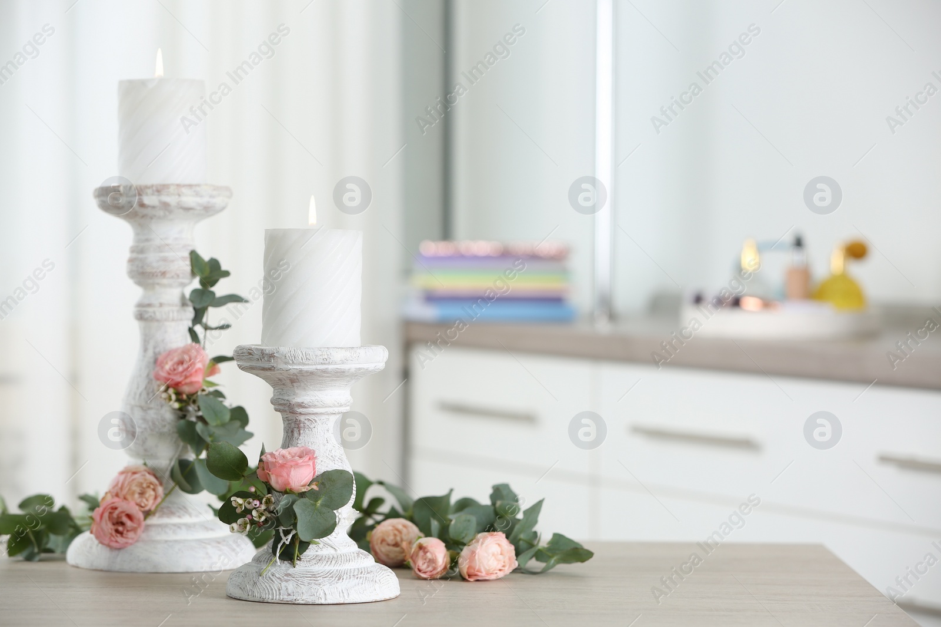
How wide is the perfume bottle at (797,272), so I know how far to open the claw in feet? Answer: Around 0.1 feet
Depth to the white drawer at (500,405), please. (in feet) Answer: Around 7.8 feet
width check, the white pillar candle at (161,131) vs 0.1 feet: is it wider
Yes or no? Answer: Yes
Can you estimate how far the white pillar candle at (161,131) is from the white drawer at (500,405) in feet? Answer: Around 4.0 feet
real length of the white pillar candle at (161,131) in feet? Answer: Around 0.4 feet
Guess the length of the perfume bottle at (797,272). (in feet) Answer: Around 0.3 feet
